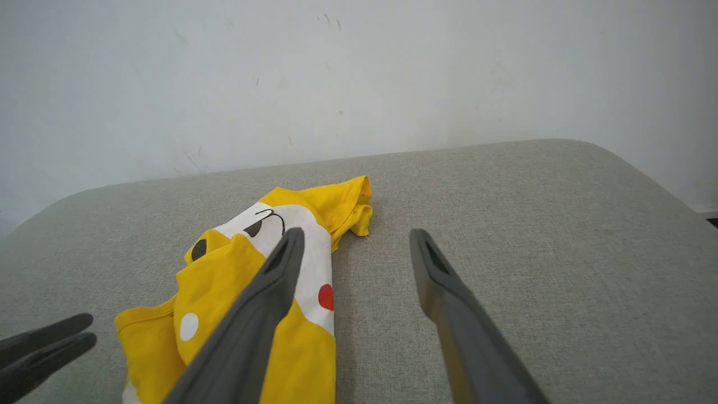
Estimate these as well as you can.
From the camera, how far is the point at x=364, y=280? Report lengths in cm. around 25 centimeters
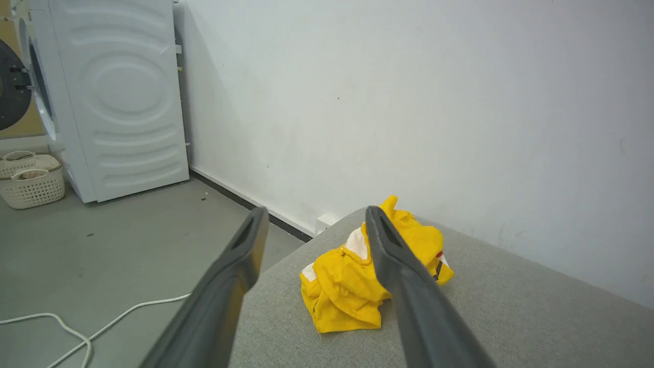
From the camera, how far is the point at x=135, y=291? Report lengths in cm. around 77 centimeters
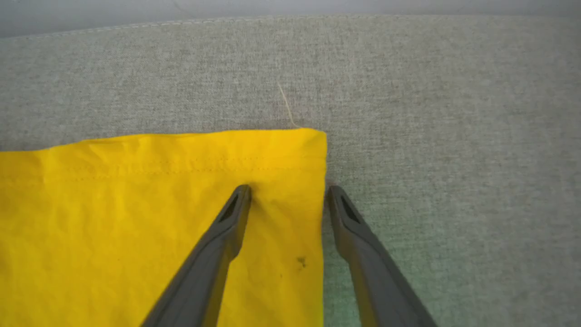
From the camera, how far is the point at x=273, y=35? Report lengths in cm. around 14 centimeters
